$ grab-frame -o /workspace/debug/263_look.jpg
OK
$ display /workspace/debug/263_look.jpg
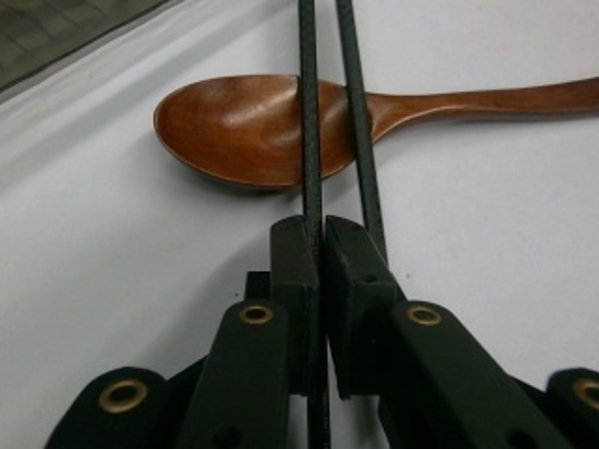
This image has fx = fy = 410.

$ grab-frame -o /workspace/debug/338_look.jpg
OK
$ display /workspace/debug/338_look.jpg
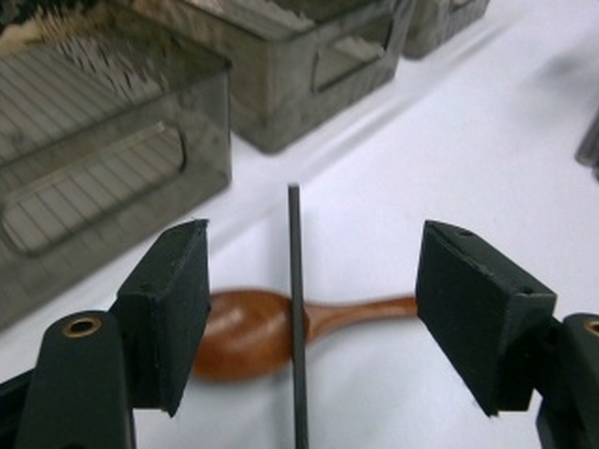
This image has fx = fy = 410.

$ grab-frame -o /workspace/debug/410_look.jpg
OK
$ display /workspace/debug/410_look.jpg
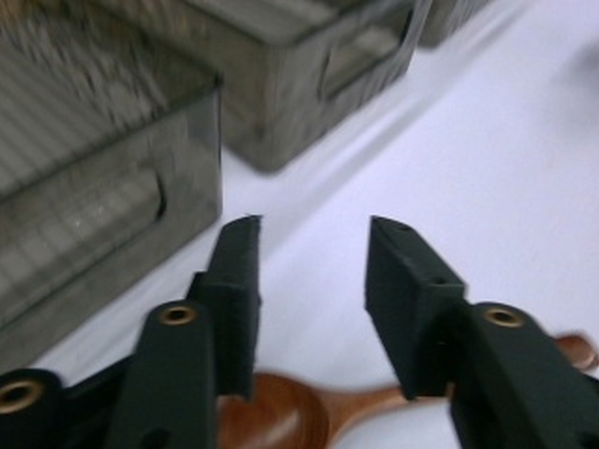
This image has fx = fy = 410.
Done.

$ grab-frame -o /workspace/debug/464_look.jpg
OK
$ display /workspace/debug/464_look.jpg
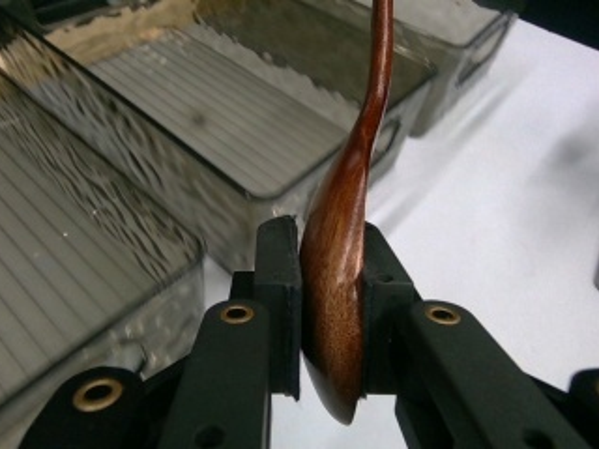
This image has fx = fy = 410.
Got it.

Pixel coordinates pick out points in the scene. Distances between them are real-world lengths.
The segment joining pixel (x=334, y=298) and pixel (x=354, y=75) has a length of 23.3 centimeters.
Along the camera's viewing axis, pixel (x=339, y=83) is 29.2 centimeters out.
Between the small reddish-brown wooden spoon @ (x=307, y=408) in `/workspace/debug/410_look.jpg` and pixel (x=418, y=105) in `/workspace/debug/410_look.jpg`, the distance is 20.8 centimeters.
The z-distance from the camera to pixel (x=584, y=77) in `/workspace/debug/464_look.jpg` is 40.8 centimeters.
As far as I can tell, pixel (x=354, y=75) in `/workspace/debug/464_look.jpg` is 28.0 centimeters from the camera.
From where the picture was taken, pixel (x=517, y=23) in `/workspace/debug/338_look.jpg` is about 42.4 centimeters away.
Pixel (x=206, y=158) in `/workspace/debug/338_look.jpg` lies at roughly 21.2 centimeters from the camera.
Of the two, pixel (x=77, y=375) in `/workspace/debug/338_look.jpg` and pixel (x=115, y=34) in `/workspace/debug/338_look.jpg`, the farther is pixel (x=115, y=34) in `/workspace/debug/338_look.jpg`.
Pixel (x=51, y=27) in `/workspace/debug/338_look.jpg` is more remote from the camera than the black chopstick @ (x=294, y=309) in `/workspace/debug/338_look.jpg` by 14.1 centimeters.
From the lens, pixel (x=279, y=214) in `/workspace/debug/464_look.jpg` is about 17.5 centimeters away.
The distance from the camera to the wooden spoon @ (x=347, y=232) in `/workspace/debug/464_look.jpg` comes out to 8.5 centimeters.
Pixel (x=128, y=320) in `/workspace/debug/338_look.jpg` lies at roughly 6.9 centimeters from the camera.
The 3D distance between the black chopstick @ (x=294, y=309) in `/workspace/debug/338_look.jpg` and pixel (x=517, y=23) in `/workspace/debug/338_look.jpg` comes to 41.2 centimeters.
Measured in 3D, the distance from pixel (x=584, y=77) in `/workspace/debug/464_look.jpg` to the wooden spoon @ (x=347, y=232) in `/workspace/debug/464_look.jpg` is 44.5 centimeters.
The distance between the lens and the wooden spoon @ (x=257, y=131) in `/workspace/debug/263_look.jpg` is 12.2 centimeters.
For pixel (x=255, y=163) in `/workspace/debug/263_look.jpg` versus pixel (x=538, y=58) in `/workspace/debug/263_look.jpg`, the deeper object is pixel (x=538, y=58) in `/workspace/debug/263_look.jpg`.
